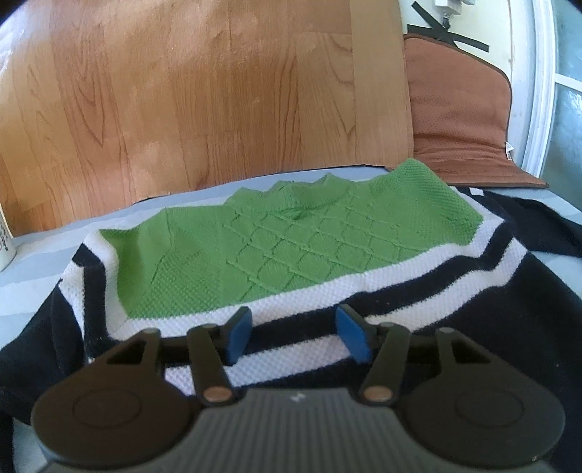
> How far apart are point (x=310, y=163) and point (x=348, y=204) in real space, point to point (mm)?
~173 millimeters
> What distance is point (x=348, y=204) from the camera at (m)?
Depth: 0.242 meters.
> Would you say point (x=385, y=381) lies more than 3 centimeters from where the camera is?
yes
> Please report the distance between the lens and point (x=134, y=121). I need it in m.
The camera is 0.289 meters from point (x=134, y=121).
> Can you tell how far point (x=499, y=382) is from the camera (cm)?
It's 5.2 centimeters away.
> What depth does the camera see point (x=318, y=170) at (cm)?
The camera is 39.2 centimeters from point (x=318, y=170).
